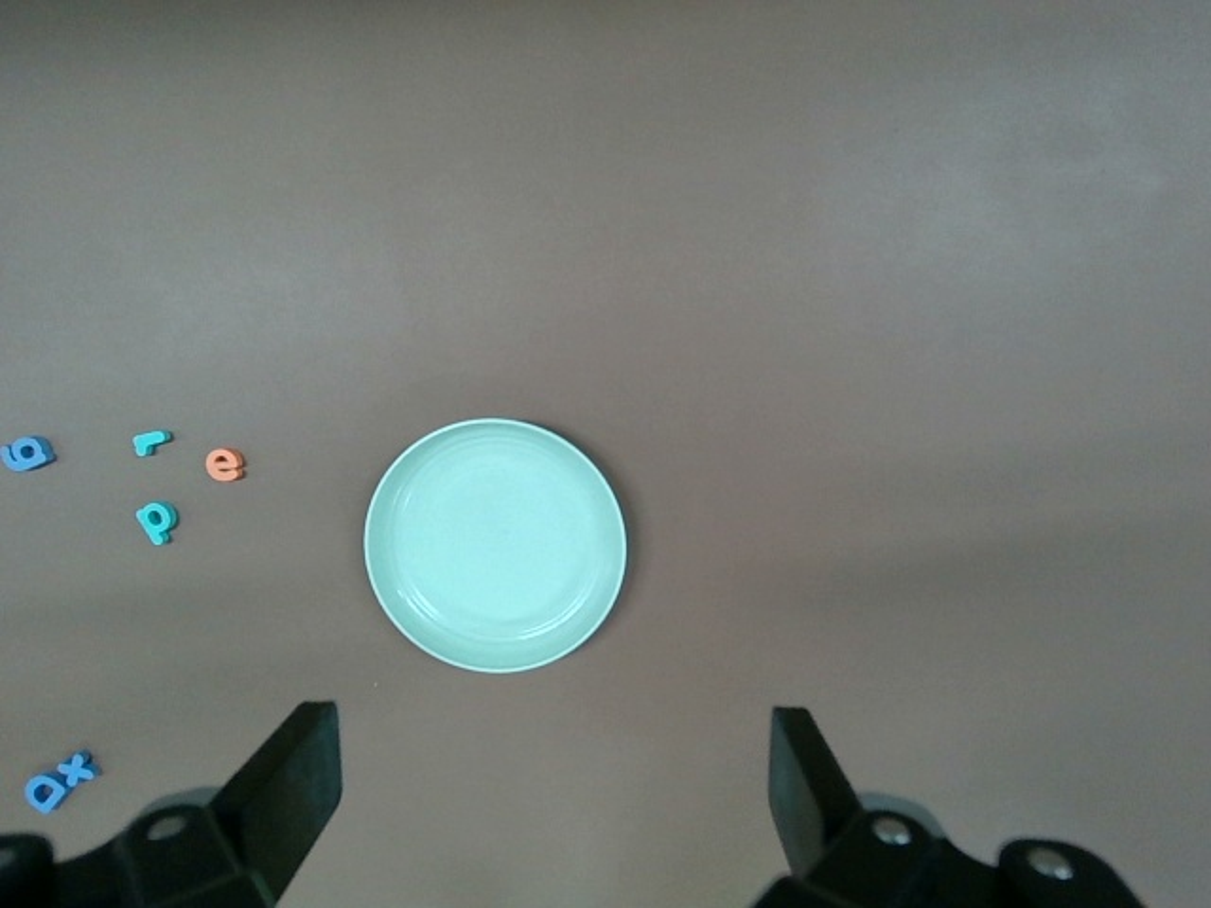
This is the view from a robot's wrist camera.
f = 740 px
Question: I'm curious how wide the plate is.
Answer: About 19.9 cm

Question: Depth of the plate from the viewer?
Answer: About 57.2 cm

